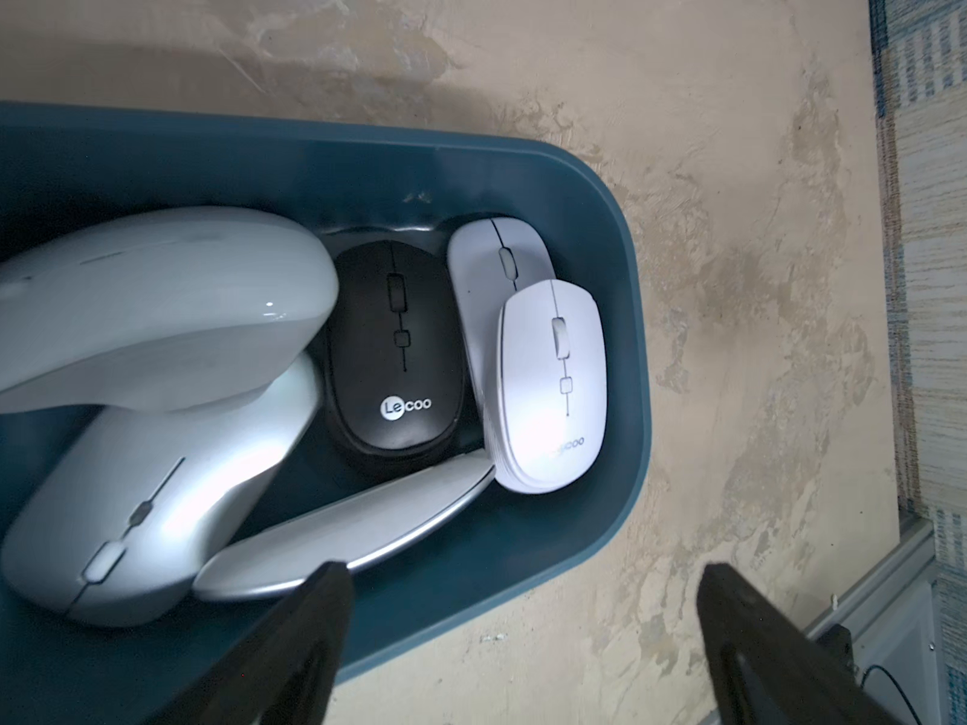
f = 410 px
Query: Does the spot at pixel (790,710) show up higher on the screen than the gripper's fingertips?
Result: No.
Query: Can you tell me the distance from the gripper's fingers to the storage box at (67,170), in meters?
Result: 0.162 m.
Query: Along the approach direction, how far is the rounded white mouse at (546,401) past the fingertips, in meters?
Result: 0.090 m.
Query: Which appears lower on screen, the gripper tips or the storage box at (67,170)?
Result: The gripper tips.
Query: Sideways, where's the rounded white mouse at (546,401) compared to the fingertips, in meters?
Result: Right by 0.007 m.
